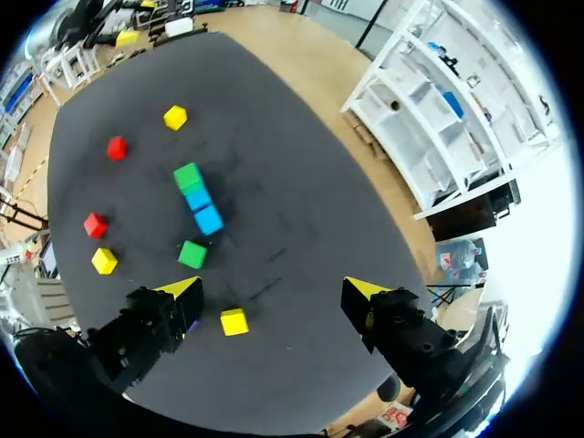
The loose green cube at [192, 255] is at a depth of 24.0 centimeters.
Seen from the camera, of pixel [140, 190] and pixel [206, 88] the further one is pixel [206, 88].
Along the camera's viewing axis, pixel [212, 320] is 24.6 centimeters out.
